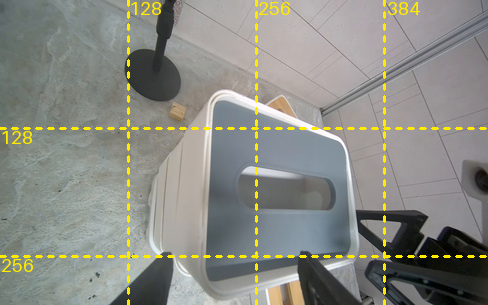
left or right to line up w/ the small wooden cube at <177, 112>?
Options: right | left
left
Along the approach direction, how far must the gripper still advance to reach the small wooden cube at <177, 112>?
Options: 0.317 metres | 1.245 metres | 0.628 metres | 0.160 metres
0.317 metres
